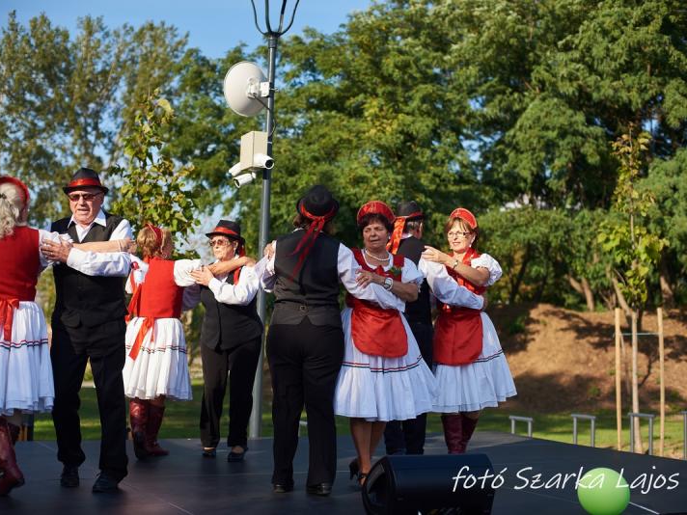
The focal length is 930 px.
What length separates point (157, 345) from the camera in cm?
670

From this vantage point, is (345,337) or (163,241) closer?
(345,337)

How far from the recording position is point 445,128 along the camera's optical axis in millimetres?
21150

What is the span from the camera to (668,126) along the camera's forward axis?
66.6 feet

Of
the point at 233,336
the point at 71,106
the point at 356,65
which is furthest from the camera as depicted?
the point at 71,106

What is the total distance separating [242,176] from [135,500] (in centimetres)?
416

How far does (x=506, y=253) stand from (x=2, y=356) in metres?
15.9

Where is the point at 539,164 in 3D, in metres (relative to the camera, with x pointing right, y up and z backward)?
(4.15, 1.97, -19.70)

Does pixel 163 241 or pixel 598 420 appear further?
pixel 598 420

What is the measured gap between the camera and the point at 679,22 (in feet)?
62.5

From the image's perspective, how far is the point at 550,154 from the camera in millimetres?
19503

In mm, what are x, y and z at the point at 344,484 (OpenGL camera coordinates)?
(9, -1403, -5746)

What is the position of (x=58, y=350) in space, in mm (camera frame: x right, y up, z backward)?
(-1599, -522, -5212)

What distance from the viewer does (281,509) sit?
4.87 metres

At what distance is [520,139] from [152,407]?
565 inches

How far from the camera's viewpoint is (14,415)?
5.02 metres

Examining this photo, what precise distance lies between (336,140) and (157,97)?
10.6 m

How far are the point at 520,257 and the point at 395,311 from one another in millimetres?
20956

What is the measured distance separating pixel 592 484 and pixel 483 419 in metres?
13.2

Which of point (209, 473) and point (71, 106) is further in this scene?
point (71, 106)

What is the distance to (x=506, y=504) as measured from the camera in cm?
523

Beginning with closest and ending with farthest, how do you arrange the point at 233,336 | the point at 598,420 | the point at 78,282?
the point at 78,282, the point at 233,336, the point at 598,420

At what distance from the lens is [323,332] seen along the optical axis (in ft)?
17.5
